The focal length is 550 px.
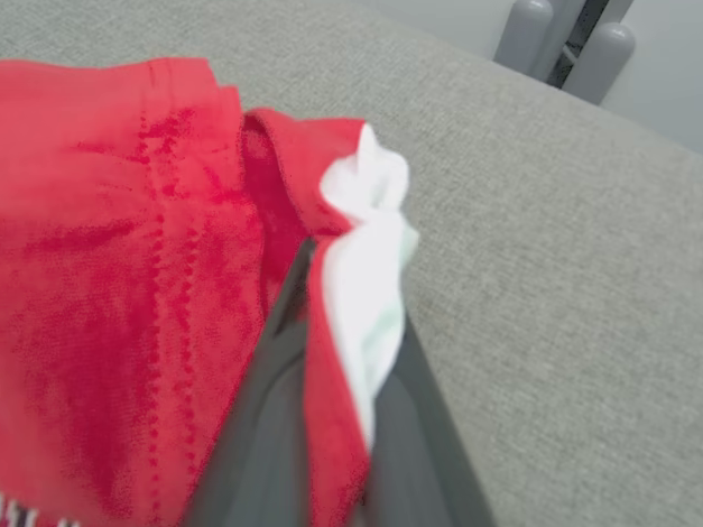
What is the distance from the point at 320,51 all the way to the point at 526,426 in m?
0.188

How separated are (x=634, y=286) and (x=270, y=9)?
0.216 metres

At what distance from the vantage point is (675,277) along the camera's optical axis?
20.3 cm

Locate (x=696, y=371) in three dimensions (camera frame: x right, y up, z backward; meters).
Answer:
(0.114, -0.036, -0.183)

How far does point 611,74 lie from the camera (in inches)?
20.08

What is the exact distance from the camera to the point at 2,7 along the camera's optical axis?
0.250 metres

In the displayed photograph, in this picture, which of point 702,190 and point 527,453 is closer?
point 527,453

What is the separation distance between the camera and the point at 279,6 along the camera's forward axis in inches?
10.93

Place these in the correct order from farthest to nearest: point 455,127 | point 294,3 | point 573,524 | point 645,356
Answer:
point 294,3
point 455,127
point 645,356
point 573,524

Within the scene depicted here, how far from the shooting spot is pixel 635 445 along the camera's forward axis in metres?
0.167

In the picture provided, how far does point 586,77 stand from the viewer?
0.524 metres

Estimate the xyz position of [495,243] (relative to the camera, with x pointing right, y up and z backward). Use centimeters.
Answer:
(5.2, 0.8, -20.1)

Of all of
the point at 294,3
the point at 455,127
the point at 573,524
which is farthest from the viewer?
the point at 294,3

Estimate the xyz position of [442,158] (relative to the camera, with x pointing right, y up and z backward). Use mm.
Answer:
(37, 44, -223)

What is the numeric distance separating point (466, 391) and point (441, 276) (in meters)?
0.041

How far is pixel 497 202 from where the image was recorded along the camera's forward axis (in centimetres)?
21.3

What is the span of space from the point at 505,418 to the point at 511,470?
15 millimetres

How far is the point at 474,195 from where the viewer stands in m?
0.213

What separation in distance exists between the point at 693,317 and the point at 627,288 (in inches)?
0.95

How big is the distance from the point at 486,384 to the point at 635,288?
0.233 ft

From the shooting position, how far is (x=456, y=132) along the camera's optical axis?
0.234 meters

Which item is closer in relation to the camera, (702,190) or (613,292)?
(613,292)
